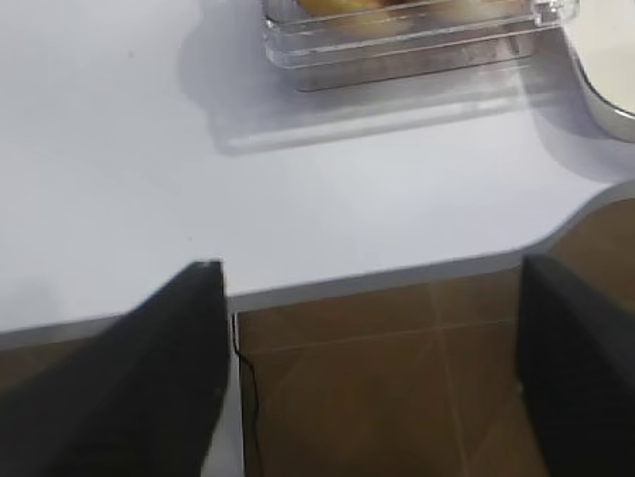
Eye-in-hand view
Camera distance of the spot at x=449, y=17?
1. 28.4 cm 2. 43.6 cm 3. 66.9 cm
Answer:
1.
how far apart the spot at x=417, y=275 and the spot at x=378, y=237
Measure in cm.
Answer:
2.3 cm.
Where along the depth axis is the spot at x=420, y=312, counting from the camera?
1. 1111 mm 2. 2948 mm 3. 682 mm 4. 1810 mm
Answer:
1.
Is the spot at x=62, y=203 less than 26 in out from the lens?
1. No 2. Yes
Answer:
2.
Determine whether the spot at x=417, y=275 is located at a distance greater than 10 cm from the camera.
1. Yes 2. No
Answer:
1.
